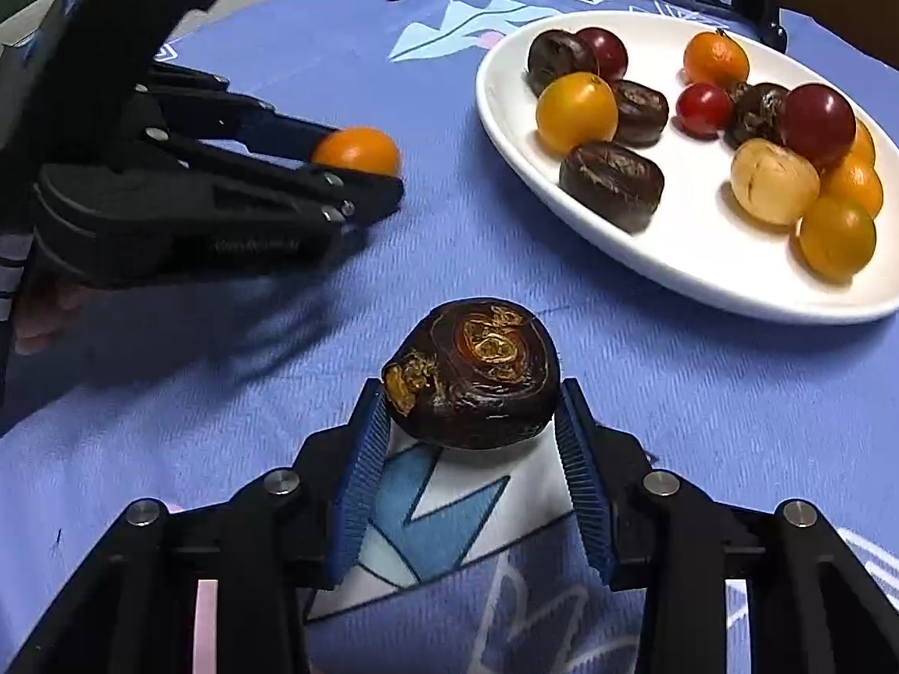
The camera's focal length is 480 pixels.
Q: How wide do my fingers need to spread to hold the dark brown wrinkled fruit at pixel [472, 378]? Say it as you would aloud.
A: Four centimetres.
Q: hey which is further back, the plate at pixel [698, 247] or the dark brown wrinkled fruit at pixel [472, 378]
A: The plate.
